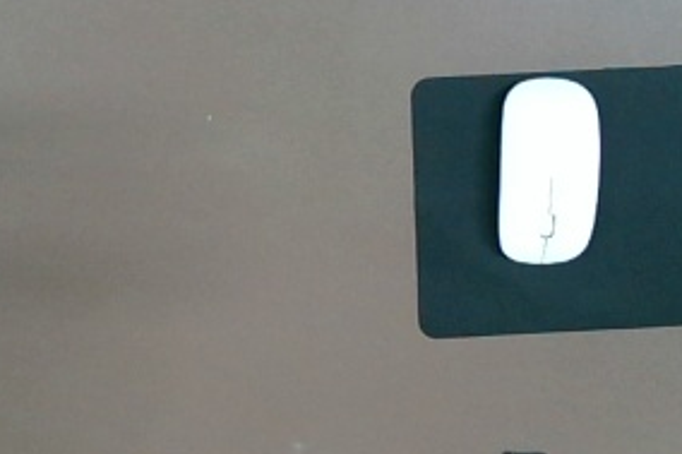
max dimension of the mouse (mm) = 112
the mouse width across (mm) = 61
